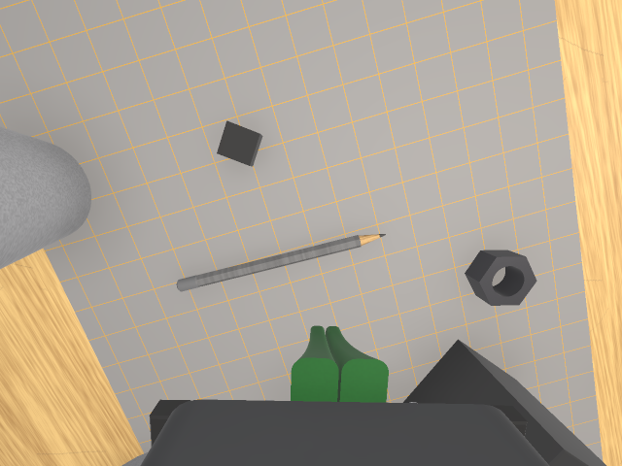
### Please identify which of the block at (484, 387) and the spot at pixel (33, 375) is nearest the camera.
The block at (484, 387)

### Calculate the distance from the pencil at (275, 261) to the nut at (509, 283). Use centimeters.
15.5 cm

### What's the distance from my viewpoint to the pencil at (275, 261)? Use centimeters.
18.4 cm

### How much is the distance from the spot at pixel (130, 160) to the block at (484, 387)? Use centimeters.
24.9 cm

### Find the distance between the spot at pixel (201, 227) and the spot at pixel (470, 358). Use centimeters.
19.3 cm

